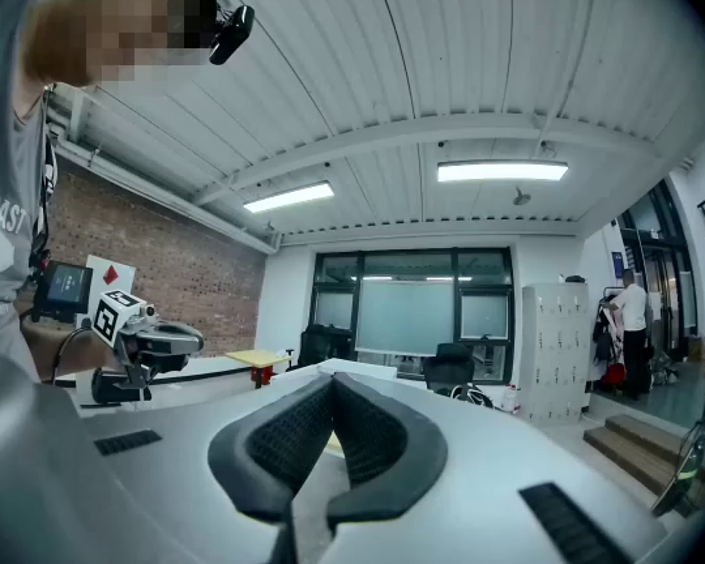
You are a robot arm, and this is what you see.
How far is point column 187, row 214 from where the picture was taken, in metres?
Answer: 2.227 metres
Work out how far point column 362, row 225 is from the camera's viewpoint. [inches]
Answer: 134.6 inches
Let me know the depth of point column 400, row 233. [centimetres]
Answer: 321.7 centimetres
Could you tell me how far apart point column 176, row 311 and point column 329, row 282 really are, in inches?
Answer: 108.2 inches
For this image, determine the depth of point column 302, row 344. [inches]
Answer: 128.0 inches
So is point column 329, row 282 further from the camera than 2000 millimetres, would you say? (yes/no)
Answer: yes
